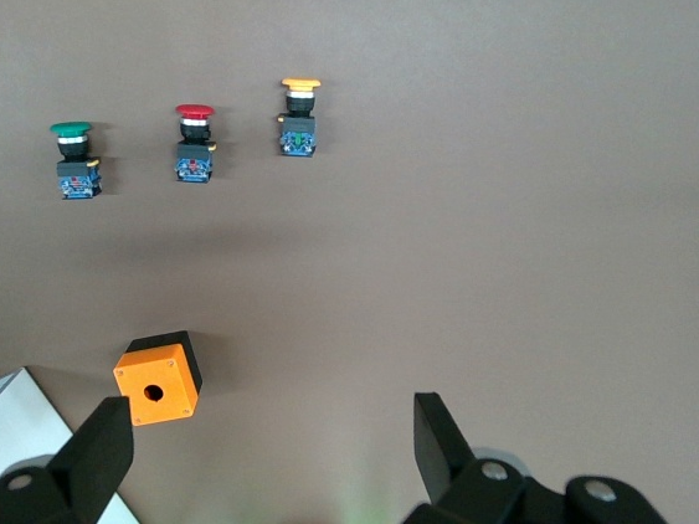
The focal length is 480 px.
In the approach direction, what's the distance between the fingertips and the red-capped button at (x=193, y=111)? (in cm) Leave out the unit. 33.7
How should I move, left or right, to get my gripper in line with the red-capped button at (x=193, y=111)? left
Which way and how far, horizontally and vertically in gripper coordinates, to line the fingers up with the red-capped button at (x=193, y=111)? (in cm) left: 9.8; up: 13.9
